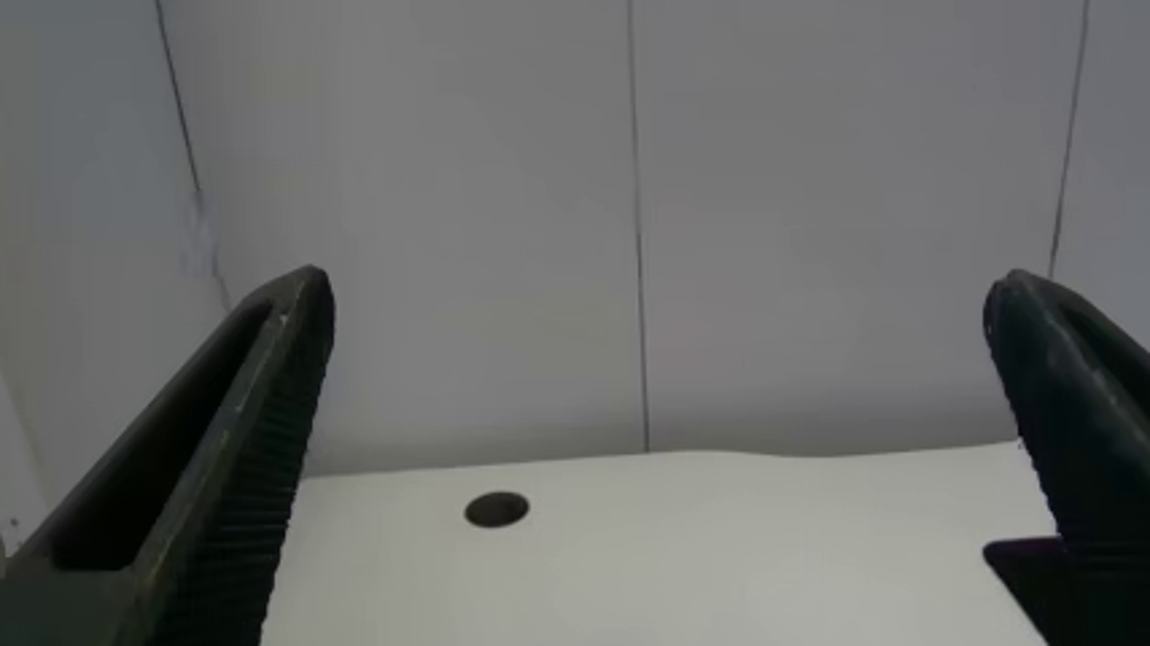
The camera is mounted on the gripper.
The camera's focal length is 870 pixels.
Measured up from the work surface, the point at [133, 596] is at 15.3 in.
